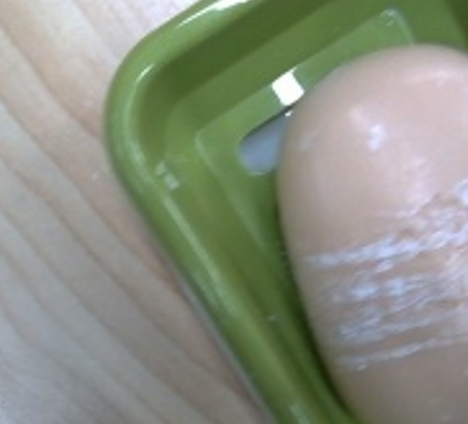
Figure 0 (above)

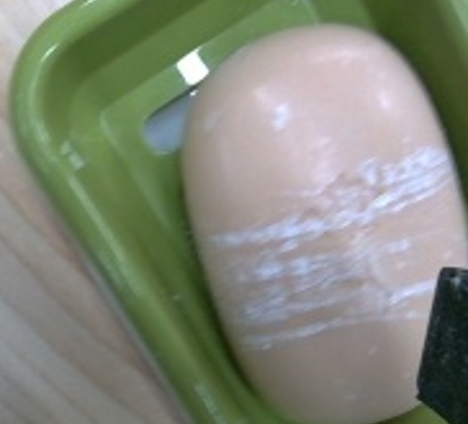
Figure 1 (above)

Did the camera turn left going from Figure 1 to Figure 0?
yes

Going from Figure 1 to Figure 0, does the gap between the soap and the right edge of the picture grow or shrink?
shrink

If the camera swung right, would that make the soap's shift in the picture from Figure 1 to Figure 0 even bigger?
no

